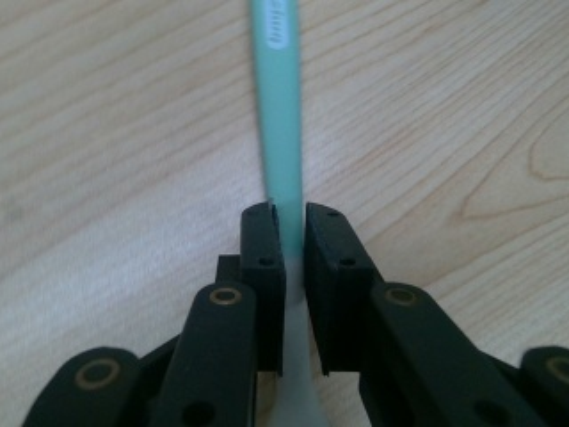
In this photo, does the spot at [96, 175] lie less than 27 cm from the point the shot was taken from? Yes or no?
Answer: yes
In this photo, does the spot at [404, 38] lie less than 7.7 cm from the point the shot was taken from? Yes or no?
Answer: no
In this photo, does the spot at [466, 310] lie less than 5 cm from the point the shot was taken from? Yes or no?
Answer: no
In this photo, does the spot at [486, 351] lie less than 20 cm from the point the shot was taken from? Yes or no?
Answer: yes
In this photo, does the spot at [541, 251] lie less than 6 cm from the point the shot was taken from? Yes or no?
Answer: no
In this photo, does the spot at [230, 335] lie less than 10 cm from the point the shot was taken from? Yes or no?
Answer: yes
